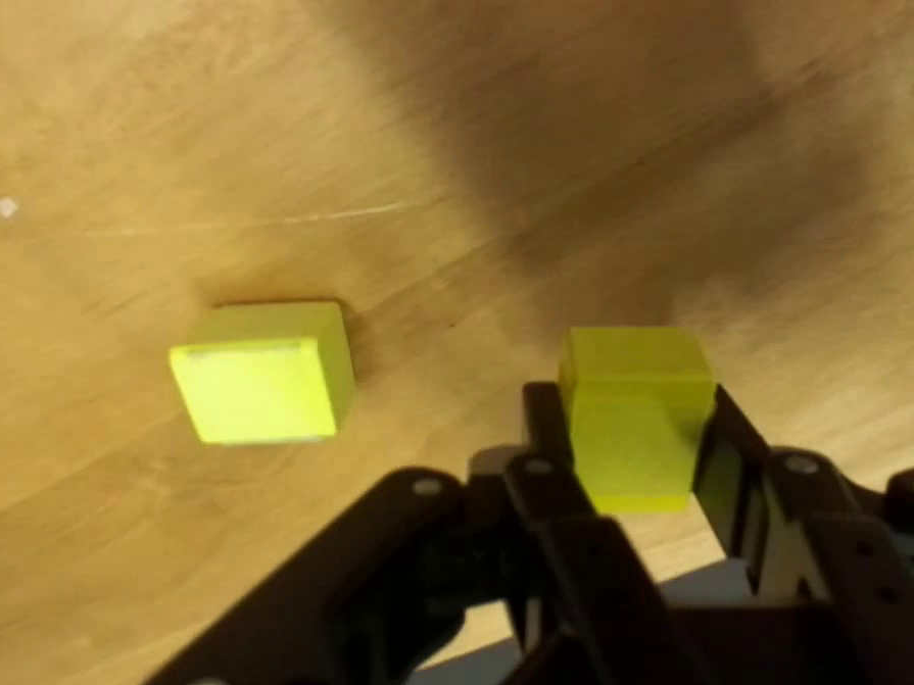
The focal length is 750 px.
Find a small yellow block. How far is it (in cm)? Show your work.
Position in the image: (639, 434)
Opposite edges: (638, 327), (638, 514)
Span in the image = 514 − 327 = 187 px
Real span ≈ 4.1 cm
Depth = focal length × real span / span in the image = 750 × 4.1 / 187 = 16.4 cm
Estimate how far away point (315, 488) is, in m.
0.233
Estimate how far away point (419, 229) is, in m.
0.180
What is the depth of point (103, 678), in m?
0.295
